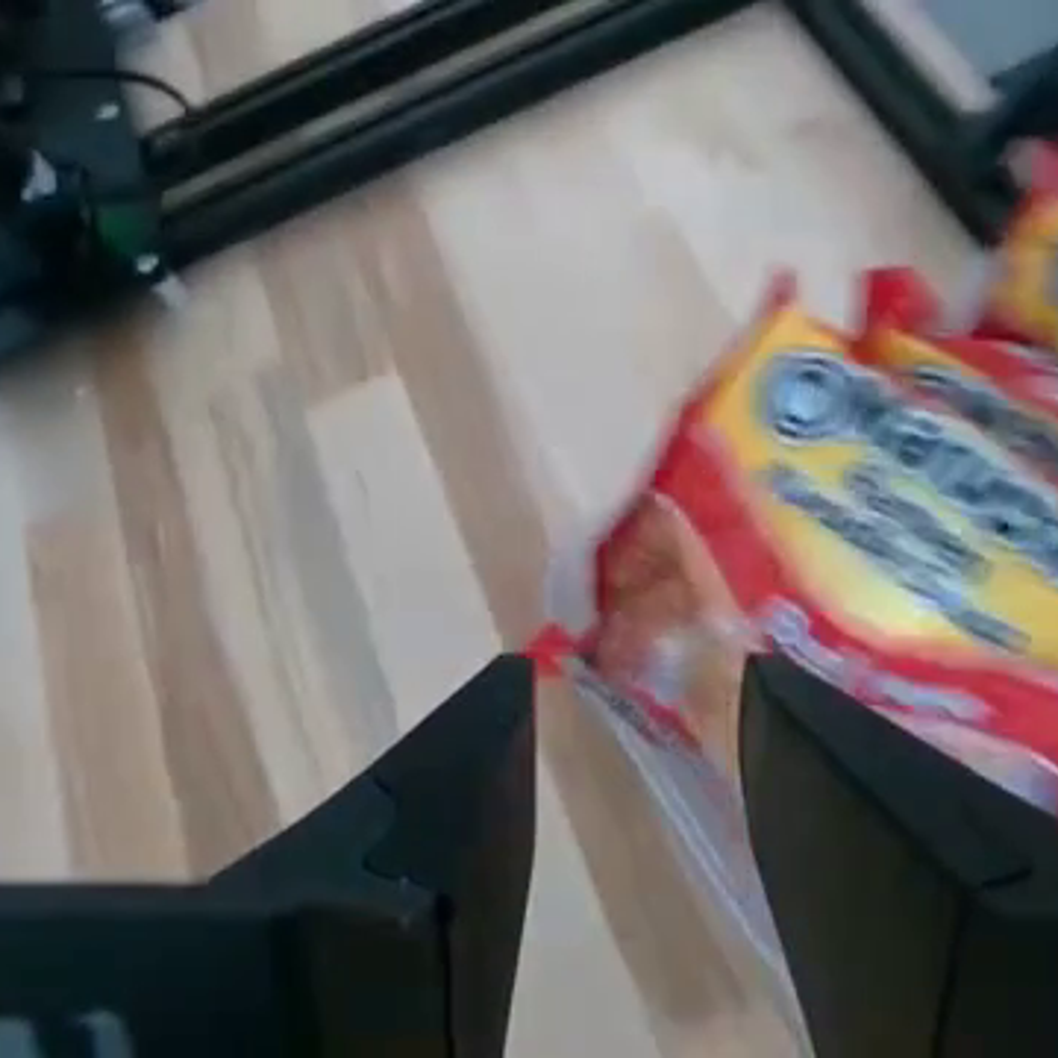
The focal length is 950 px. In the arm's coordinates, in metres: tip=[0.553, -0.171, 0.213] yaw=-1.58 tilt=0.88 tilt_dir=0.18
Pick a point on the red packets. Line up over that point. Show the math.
Red packets: pixel (1009, 559)
Where the gripper would land: (735, 912)
Error right in the image ~ 0.068 m
Error up in the image ~ 0.057 m
Image right, in the arm's axes = (cos(yaw), sin(yaw)) = (cos(-1.58), sin(-1.58)) = (-0.009, -1.000)
Image up, in the arm's axes = (-sin(yaw), cos(yaw)) = (1.000, -0.009)
Move = error right * image right + error up * image up = 0.068 * (-0.009, -1.000) + 0.057 * (1.000, -0.009) = (0.056, -0.069) m
Goal = tip + move = (0.553, -0.171) + (0.056, -0.069) = (0.609, -0.240) m
Length of the move = sqrt(0.056**2 + (-0.069)**2) = 0.089 m
Lined up before the move (within 0.02 m)? 0.089 >= 0.02, so no
